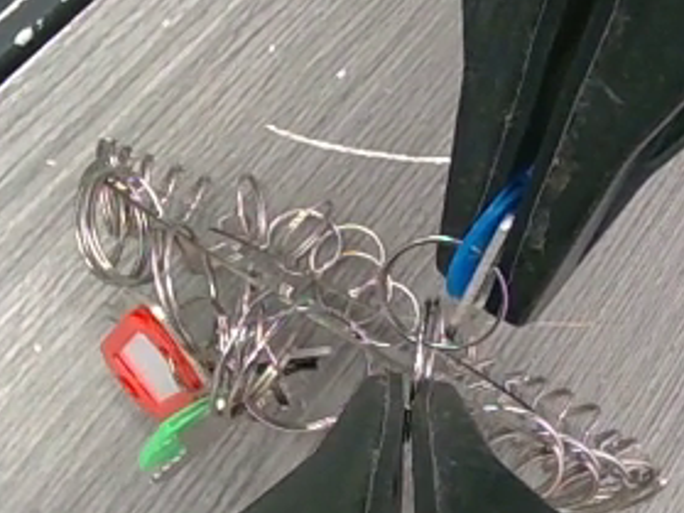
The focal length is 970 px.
The estimated distance from the green tag at 165,443 to the red tag at 148,354 is 2.5 cm.
The estimated distance from the spot at 633,101 to the spot at 646,72 is 0.4 cm.
The estimated distance from the spot at 393,443 to the spot at 50,261 is 18.0 cm.
The estimated distance from the spot at 69,207 to the spot at 425,229 is 10.8 cm.
The picture puts the green tag at 165,443 at a depth of 26.7 cm.
Depth-wise, of the spot at 633,101 and the red tag at 148,354, the nearer is the spot at 633,101.
